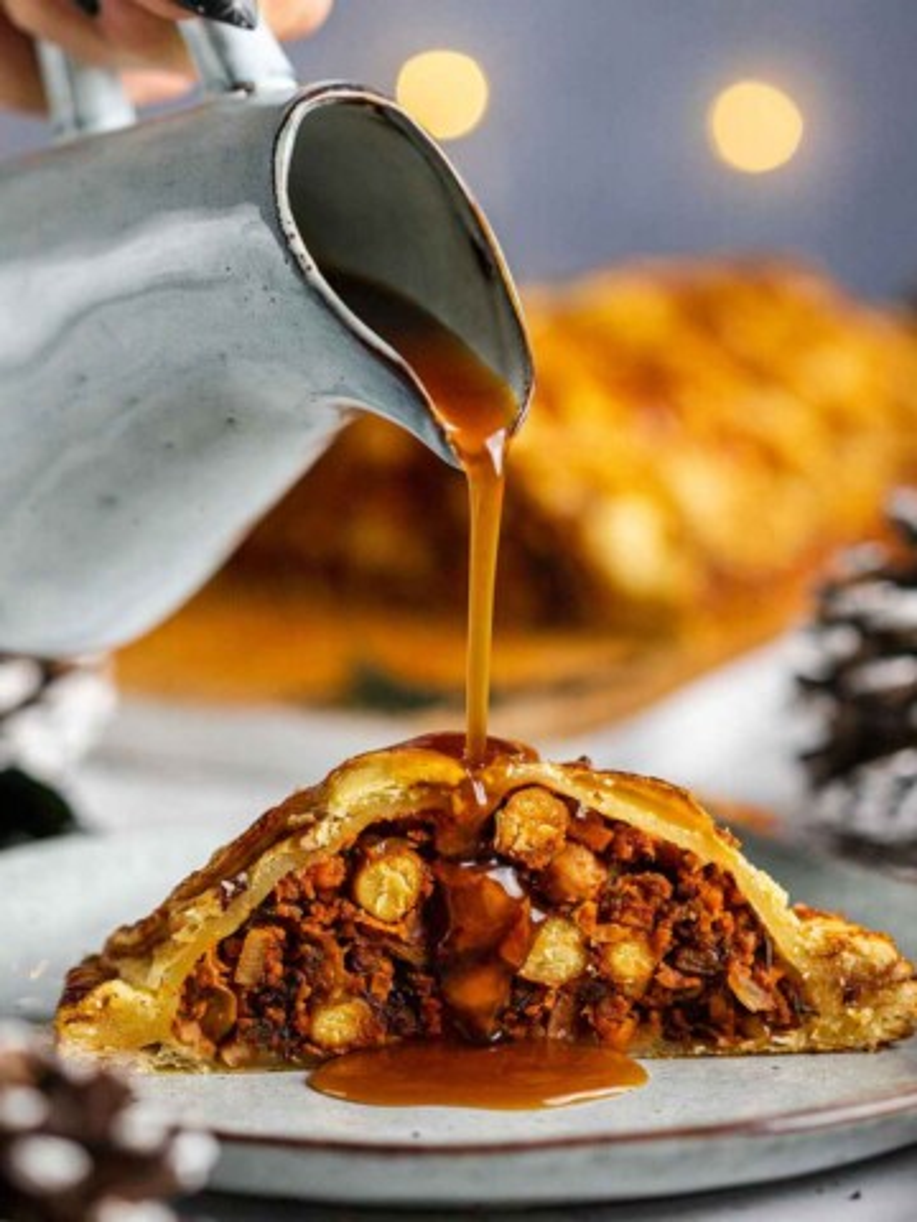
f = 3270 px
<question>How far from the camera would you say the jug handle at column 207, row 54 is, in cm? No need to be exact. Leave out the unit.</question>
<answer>48</answer>
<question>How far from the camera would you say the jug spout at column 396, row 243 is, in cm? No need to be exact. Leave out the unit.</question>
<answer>48</answer>
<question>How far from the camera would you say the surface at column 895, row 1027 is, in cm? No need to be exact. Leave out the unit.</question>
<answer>46</answer>
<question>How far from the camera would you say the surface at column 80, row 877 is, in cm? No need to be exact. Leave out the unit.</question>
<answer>54</answer>
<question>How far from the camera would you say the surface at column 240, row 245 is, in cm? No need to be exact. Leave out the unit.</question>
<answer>45</answer>
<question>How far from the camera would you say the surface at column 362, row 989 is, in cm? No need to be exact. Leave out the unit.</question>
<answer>46</answer>
